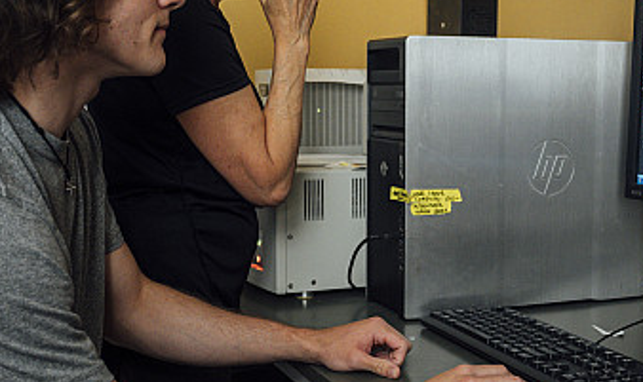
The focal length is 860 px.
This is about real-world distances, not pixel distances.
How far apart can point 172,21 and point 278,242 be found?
430mm

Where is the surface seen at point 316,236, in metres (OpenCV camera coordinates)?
(-0.01, 0.08, 1.50)

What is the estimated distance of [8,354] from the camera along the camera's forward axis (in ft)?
2.65

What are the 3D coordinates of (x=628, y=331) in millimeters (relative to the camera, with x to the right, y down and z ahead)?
(441, 202, 1203)

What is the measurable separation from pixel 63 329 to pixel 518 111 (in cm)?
76

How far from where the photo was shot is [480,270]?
4.30 ft

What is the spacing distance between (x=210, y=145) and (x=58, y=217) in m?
0.33

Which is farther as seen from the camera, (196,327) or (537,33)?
(537,33)

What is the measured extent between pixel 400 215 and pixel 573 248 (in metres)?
0.30

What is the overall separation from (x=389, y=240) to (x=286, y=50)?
366mm

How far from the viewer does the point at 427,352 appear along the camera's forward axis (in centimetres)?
114

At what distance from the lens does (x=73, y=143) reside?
1.11 metres

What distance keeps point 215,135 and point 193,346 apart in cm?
31

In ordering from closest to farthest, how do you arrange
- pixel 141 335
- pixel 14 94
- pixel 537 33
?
1. pixel 14 94
2. pixel 141 335
3. pixel 537 33

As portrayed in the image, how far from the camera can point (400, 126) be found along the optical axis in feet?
4.20

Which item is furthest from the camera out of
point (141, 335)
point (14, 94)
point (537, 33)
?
point (537, 33)

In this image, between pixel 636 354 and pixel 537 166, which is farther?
pixel 537 166

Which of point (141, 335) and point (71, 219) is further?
point (141, 335)

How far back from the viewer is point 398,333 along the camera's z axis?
1.16m

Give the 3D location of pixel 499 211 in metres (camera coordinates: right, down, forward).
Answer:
(0.27, 0.03, 1.31)

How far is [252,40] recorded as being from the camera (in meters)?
2.21

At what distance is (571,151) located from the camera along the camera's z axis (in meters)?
1.34

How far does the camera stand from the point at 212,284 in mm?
1347
